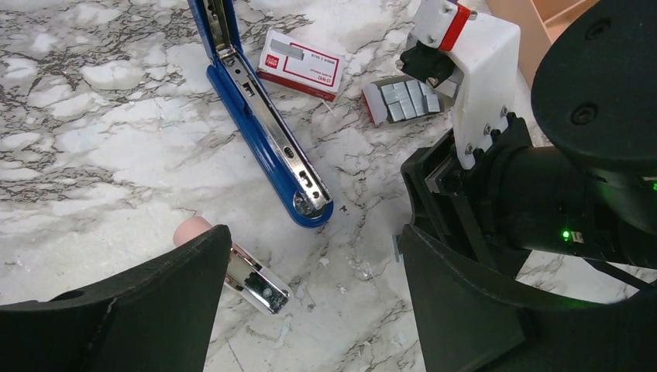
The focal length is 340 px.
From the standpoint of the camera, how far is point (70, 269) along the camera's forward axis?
0.224 metres

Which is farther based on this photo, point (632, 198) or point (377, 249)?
point (377, 249)

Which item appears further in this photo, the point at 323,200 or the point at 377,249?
the point at 377,249

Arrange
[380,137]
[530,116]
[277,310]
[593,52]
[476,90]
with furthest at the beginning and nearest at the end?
[530,116], [380,137], [277,310], [476,90], [593,52]

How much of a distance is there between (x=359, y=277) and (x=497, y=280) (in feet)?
0.671

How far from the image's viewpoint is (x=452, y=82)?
16.7 centimetres

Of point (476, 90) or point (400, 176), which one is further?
point (400, 176)

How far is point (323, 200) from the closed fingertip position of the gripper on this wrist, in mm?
99

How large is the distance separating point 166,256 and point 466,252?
0.536 ft

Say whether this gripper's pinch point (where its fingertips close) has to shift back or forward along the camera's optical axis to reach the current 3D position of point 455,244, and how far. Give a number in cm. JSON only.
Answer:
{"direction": "forward", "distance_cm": 4.9}

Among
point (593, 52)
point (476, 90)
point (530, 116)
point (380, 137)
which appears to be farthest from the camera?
point (530, 116)

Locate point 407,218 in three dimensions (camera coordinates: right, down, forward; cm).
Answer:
(6.8, 2.6, 30.2)

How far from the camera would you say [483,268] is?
0.092 metres

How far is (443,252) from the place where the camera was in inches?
4.24

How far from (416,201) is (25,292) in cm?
25.8

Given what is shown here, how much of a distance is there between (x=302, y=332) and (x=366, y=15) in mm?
288

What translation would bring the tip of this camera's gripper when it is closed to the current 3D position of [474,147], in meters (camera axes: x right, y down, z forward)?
(0.084, -0.041, 0.030)

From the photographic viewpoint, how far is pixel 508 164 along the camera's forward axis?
18.0 cm

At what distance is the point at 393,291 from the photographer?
28.9cm

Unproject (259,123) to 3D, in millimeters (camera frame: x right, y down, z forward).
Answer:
(-53, -48, 245)

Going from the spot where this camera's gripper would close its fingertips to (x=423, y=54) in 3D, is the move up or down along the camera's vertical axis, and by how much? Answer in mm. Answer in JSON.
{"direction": "up", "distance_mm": 87}

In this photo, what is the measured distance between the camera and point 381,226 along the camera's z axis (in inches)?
11.56

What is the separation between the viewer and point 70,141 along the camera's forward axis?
233mm

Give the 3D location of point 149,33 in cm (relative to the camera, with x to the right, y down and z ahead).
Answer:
(-14.1, -12.1, 25.8)

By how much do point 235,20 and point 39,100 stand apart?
0.148 m

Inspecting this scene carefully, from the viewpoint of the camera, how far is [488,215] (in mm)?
180
